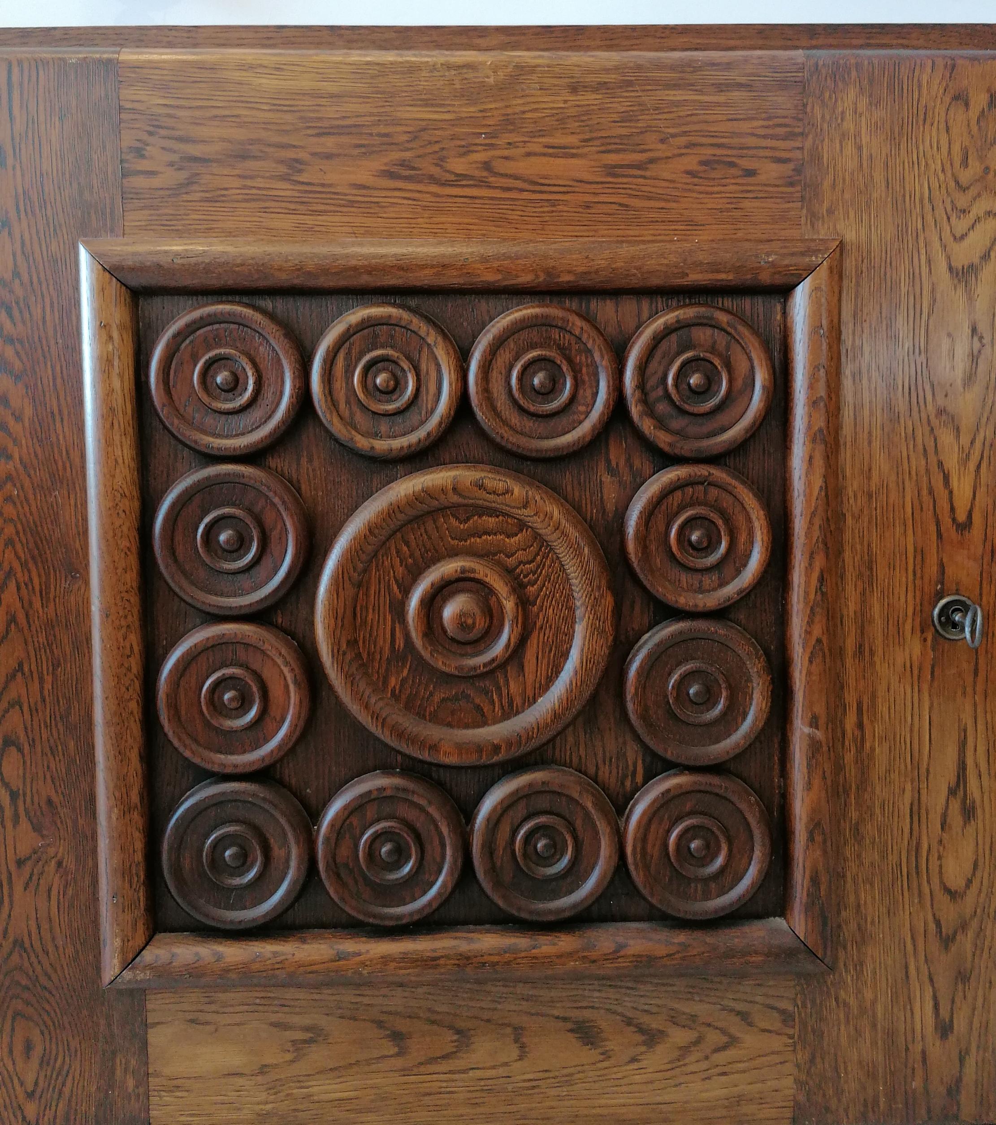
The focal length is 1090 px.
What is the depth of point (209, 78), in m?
0.497
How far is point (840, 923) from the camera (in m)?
0.518
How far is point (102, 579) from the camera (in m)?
0.498
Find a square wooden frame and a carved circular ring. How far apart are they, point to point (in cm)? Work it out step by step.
Square wooden frame: at (457, 272), depth ~ 49.8 cm
Carved circular ring: at (464, 615), depth ~ 49.8 cm
Difference in the image plane ~ 15.6 cm
Depth difference = 49.8 - 49.8 = 0.0 cm
Straight-line distance = sqrt(difference in the image plane**2 + depth difference**2) = sqrt(15.6**2 + 0.0**2) = 15.6 cm
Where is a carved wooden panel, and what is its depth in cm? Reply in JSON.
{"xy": [463, 608], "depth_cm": 49.8}
